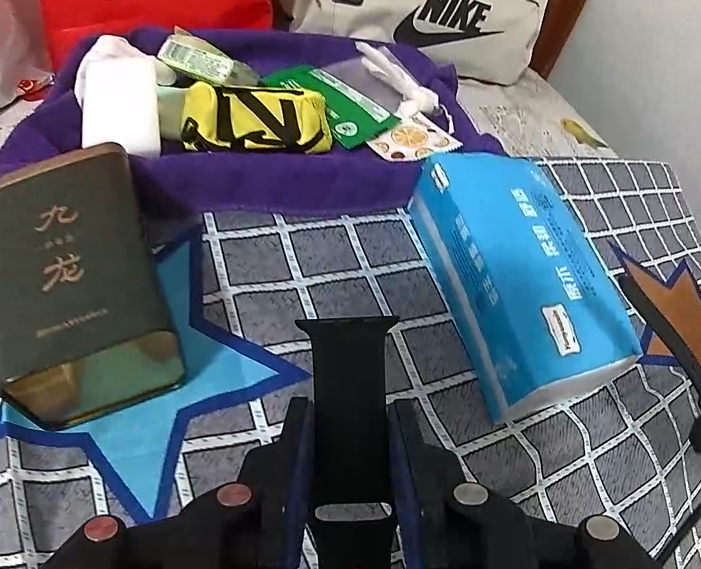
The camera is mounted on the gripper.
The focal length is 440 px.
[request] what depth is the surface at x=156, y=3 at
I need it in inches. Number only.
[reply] 12.0
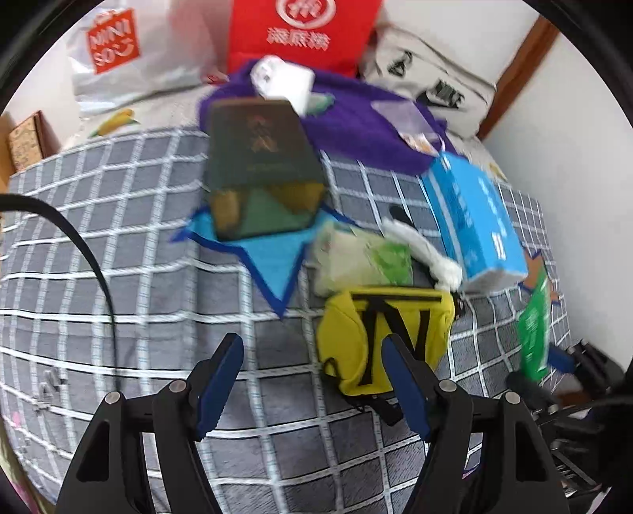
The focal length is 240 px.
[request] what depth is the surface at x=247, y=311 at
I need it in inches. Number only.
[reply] 6.3
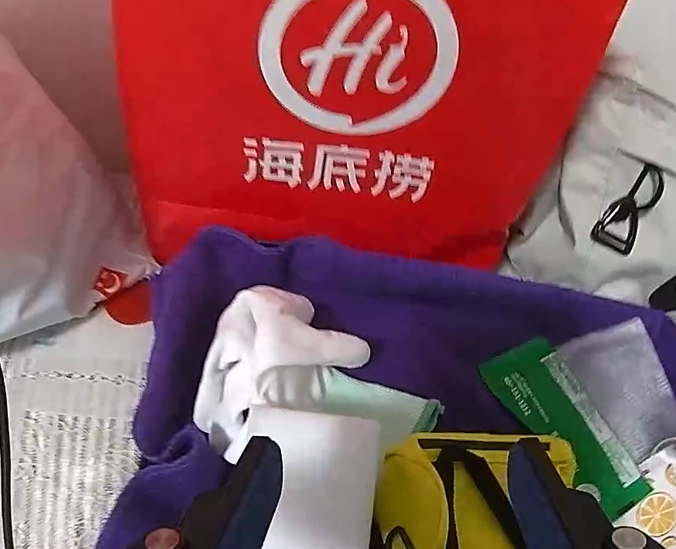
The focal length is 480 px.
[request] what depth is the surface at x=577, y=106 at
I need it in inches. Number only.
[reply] 8.0
